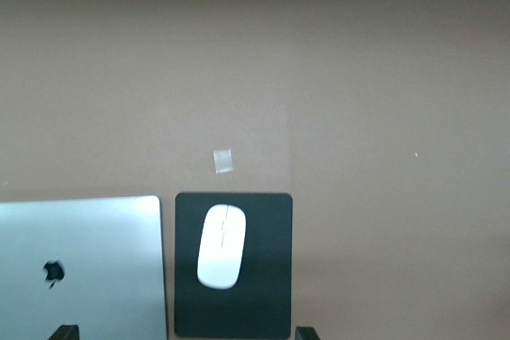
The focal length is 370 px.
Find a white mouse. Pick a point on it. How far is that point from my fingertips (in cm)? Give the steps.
Where the fingertips would meet: pixel (188, 335), depth: about 16.4 cm
White mouse: pixel (223, 230), depth: about 50.8 cm
Forward = object depth - fingertip depth = 50.8 - 16.4 = 34.4 cm
Right of the fingertips: about 2.8 cm
Down from the fingertips: about -1.6 cm
Total distance = sqrt(forward^2 + right^2 + down^2) = sqrt(34.4^2 + 2.8^2 + (-1.6)^2) = 34.6 cm
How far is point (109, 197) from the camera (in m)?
0.52
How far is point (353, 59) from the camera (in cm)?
49.9
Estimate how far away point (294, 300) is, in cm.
50.9
